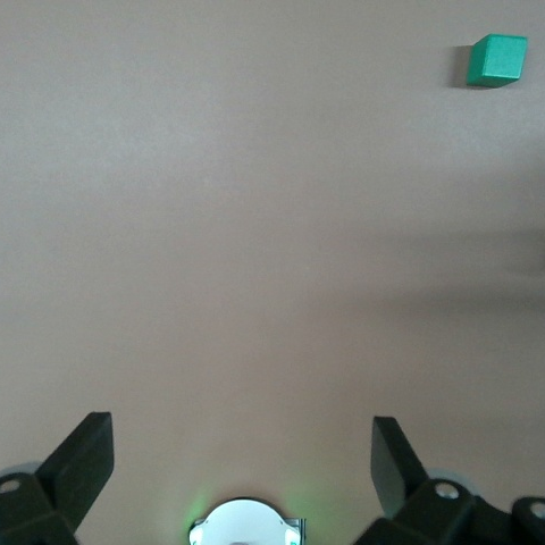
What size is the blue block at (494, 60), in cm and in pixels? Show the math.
Physical size ≈ 6.1 cm
Edge pixels: (471, 57), (522, 64)
Size in the image = √((522 − 471)² + (64 − 57)²) = 51 px
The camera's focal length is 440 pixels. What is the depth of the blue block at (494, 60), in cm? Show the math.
Distance from the camera = focal length × physical size ÷ size in the image = 440 × 6.1 ÷ 51 = 52.6 cm
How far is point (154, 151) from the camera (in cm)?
62.5
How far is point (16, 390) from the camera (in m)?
0.713
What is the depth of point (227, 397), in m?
0.706
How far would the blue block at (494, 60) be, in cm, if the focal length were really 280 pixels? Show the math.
Distance from the camera = focal length × physical size ÷ size in the image = 280 × 6.1 ÷ 51 = 33.5 cm
